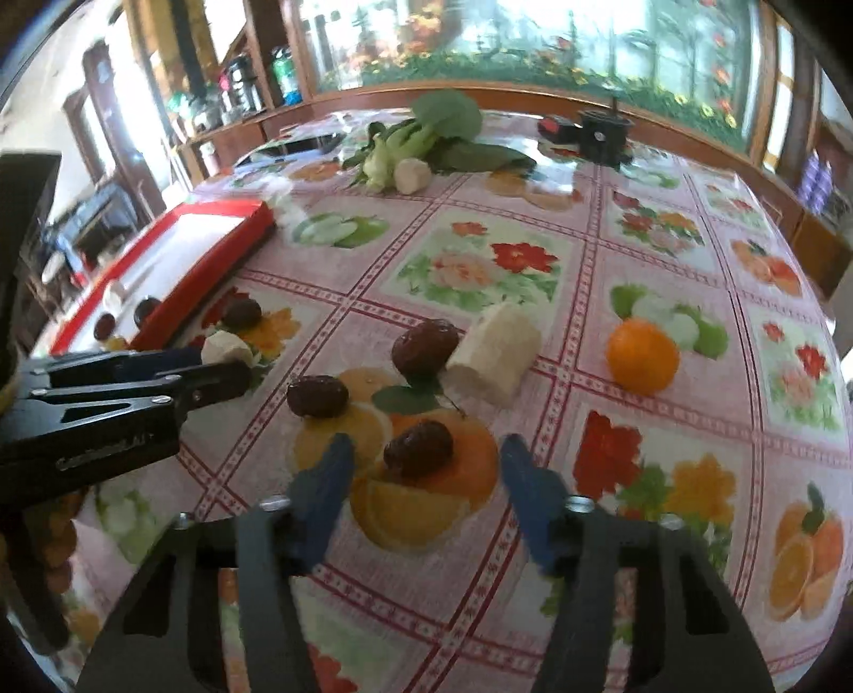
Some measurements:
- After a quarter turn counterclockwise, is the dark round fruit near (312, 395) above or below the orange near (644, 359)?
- Below
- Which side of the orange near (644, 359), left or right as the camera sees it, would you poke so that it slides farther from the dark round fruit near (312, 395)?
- Left
